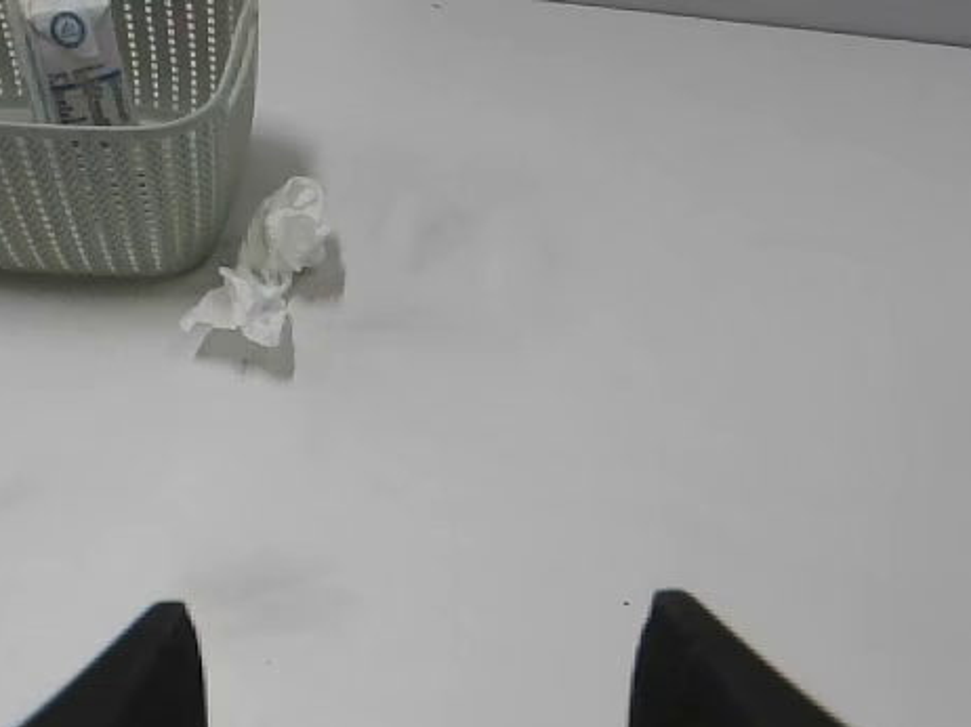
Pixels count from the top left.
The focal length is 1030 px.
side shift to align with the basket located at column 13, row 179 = 15.9cm to the left
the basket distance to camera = 41.7cm
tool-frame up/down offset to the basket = 0.5cm up
